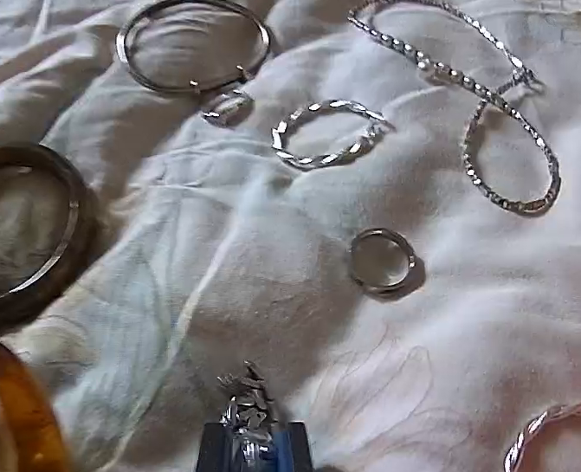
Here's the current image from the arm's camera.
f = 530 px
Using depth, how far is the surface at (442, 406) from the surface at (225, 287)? 6.9 cm
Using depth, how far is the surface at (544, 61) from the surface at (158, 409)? 21.6 cm
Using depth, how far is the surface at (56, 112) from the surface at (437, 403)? 19.1 cm
